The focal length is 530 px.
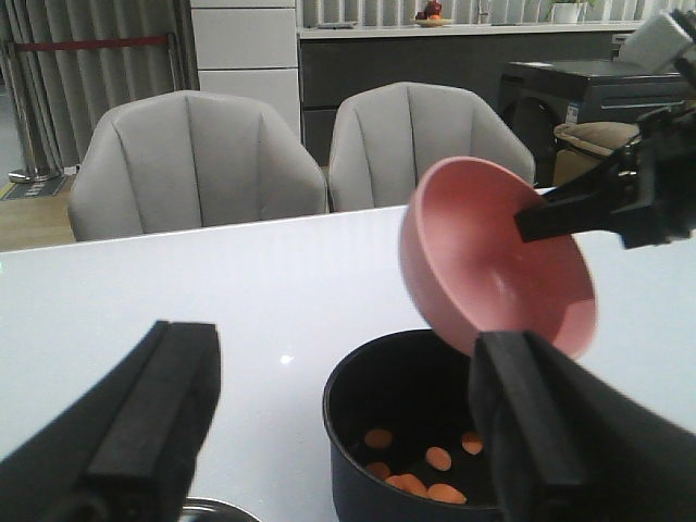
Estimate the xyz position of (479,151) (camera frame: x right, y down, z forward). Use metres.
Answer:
(0.299, -0.196, 1.227)

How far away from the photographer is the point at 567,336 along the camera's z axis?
1.023ft

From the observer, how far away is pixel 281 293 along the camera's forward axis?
0.682m

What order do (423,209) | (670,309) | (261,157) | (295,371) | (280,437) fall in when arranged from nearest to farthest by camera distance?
(423,209) < (280,437) < (295,371) < (670,309) < (261,157)

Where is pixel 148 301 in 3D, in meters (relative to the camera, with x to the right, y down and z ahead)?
(-0.249, 0.081, 0.665)

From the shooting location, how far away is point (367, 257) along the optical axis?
778 millimetres

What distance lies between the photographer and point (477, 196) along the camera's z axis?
353 mm

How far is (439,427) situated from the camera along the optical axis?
0.455 m

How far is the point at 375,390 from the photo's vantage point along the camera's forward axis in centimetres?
44.2

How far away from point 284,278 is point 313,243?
122 millimetres

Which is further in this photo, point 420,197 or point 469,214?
point 469,214

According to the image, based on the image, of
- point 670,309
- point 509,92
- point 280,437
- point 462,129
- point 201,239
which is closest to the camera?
point 280,437

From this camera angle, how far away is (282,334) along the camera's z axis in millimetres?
594

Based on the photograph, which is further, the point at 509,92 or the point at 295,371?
the point at 509,92

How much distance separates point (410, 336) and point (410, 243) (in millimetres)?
161

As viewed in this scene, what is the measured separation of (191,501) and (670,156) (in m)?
0.386

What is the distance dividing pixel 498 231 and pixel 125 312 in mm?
472

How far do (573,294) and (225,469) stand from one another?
293 millimetres

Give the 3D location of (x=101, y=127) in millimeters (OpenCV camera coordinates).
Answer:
(-467, -206, 1014)

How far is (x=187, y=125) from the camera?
3.584 feet

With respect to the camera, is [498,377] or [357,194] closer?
[498,377]

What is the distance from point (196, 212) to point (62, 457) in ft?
3.530

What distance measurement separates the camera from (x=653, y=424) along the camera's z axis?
0.074 m
